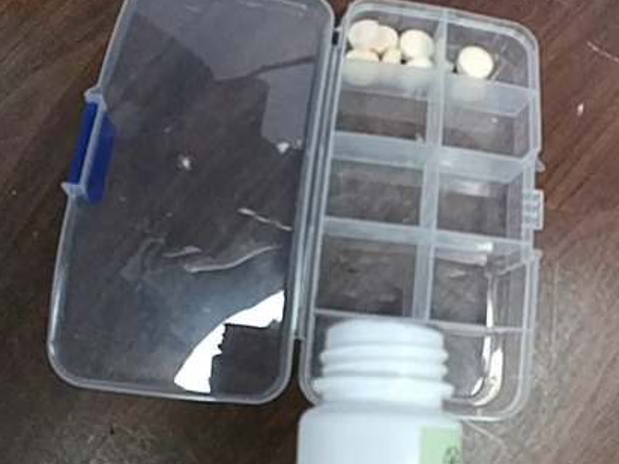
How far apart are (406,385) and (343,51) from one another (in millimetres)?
120

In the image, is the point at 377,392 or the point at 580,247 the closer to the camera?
the point at 377,392

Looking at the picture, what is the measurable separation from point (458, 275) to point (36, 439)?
0.149 metres

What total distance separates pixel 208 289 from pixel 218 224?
0.020 m

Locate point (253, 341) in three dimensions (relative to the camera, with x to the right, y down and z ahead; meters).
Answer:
(-0.017, 0.033, 0.149)

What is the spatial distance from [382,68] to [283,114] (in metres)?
0.036

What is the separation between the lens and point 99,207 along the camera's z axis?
0.519ft

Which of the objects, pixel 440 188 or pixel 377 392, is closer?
pixel 377 392

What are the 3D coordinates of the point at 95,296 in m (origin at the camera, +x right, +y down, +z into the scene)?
(-0.069, 0.019, 0.152)

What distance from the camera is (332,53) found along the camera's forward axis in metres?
0.166

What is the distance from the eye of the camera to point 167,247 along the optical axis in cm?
15.5

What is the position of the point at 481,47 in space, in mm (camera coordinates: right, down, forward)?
(58, -66, 164)

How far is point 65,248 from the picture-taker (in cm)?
15.6

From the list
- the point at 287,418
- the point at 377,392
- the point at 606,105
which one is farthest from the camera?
the point at 606,105

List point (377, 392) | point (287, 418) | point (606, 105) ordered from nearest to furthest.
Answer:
point (377, 392) → point (287, 418) → point (606, 105)

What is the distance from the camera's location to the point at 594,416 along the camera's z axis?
0.466 feet

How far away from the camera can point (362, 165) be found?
159 millimetres

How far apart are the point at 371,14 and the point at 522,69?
5.5 cm

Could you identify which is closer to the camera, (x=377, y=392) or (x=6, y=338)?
(x=377, y=392)

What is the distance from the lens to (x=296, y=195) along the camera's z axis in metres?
0.158

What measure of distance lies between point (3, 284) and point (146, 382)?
0.063 m

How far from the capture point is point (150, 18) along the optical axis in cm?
17.3

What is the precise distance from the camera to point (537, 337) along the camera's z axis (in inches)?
5.81
